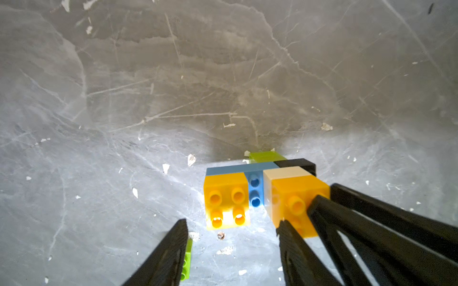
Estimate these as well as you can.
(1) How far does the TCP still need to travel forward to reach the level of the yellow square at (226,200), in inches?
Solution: 0.8 in.
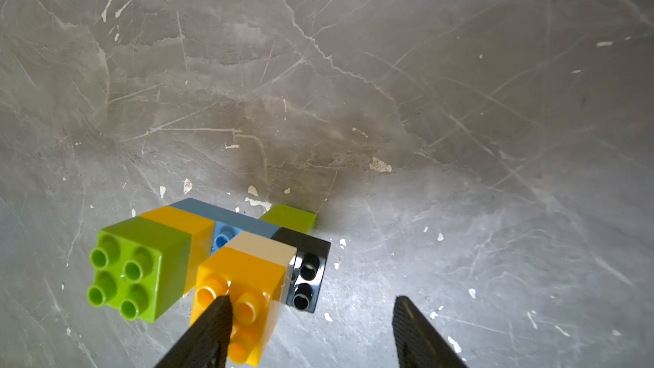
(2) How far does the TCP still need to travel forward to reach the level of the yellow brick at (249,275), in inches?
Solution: 0.3 in.
